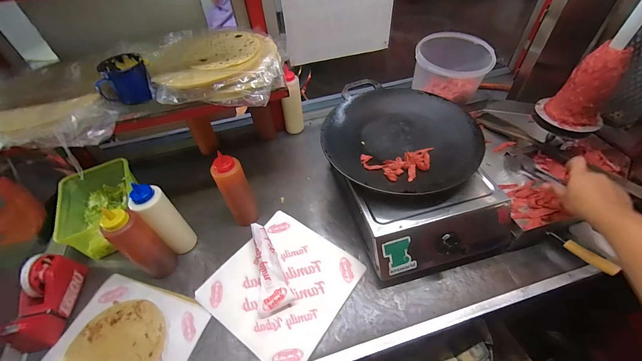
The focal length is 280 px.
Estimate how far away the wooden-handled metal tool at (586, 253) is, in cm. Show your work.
Edges: (546, 233), (618, 273)
Real size parallel to the image plane ≈ 15.6 cm
Size in pixels = √((618 - 546)² + (273 - 233)²) = 82 px
Distance = focal length × real size / size in pixels = 280 × 15.6 / 82 = 53.3 cm
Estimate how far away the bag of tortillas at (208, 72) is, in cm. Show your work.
Edges: (147, 68), (282, 67)
Real size parallel to the image plane ≈ 27.0 cm
Size in pixels = √((282 - 147)² + (68 - 67)²) = 135 px
Distance = focal length × real size / size in pixels = 280 × 27.0 / 135 = 56.0 cm
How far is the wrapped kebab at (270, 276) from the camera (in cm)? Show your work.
Edges: (256, 223), (264, 318)
Real size parallel to the image plane ≈ 19.6 cm
Size in pixels = √((264 - 256)² + (318 - 223)²) = 95 px
Distance = focal length × real size / size in pixels = 280 × 19.6 / 95 = 57.8 cm
